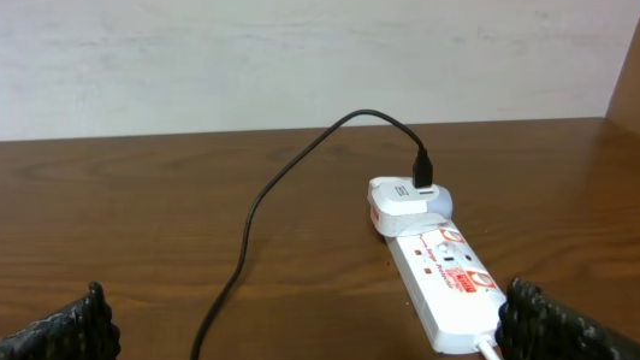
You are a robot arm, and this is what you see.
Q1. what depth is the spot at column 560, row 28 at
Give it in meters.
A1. It's roughly 0.597 meters from the lens.

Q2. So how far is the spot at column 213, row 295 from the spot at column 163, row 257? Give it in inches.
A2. ~2.9 inches

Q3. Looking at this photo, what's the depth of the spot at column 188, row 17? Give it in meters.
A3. Close to 0.524 meters.

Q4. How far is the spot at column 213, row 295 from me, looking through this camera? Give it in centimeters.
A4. Roughly 31.7 centimeters from the viewpoint.

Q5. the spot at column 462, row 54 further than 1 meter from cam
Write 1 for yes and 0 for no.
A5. 0

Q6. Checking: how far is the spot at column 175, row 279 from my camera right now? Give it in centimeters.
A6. Looks like 33.2 centimeters.

